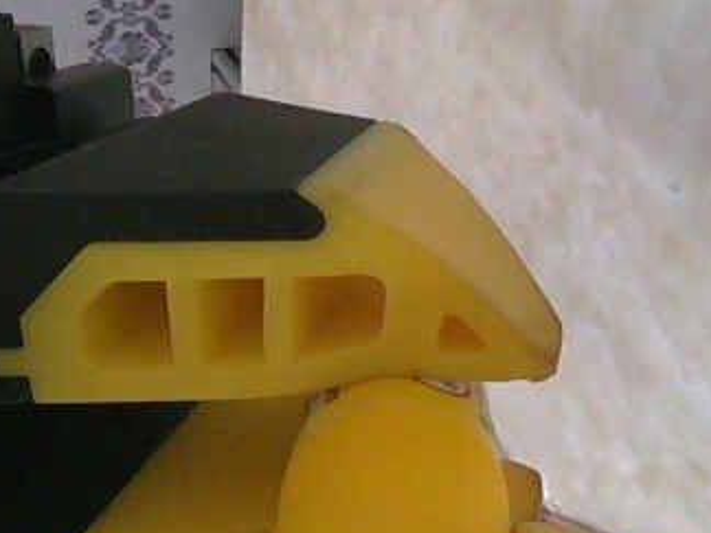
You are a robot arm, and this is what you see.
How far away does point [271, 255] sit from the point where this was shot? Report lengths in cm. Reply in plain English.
The range from the camera to point [271, 255] is 9.5 cm.
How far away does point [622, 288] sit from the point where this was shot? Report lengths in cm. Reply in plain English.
The range from the camera to point [622, 288] is 31.8 cm.
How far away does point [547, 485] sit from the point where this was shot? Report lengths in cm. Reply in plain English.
The range from the camera to point [547, 485] is 39.0 cm.
